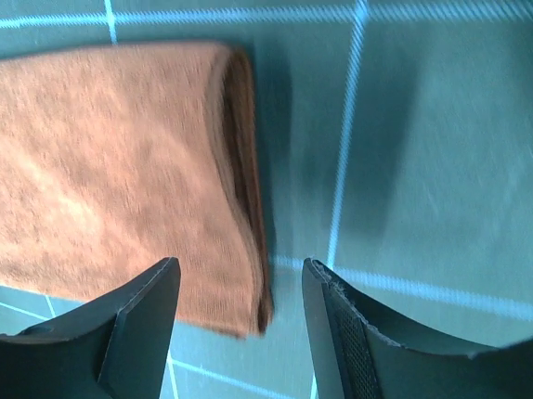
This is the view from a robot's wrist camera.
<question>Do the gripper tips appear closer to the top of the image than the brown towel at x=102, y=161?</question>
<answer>no</answer>
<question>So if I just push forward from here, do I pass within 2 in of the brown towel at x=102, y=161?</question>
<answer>no</answer>
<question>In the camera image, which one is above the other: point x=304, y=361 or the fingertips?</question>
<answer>the fingertips</answer>
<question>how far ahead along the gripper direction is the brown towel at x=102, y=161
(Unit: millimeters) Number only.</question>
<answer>59</answer>
